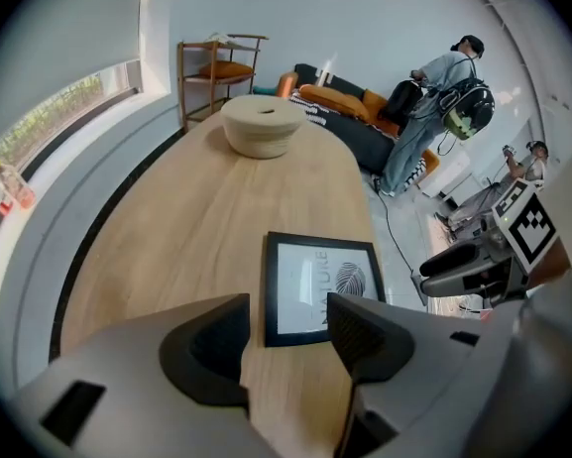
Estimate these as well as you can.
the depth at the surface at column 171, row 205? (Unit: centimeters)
~21.7cm
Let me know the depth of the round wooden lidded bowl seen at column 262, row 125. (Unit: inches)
~9.9in
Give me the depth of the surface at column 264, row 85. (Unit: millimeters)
~1346mm
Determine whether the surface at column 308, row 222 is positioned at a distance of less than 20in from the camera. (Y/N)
Y
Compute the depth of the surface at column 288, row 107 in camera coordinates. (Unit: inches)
~12.8in
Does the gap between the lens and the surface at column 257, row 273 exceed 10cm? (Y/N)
Y
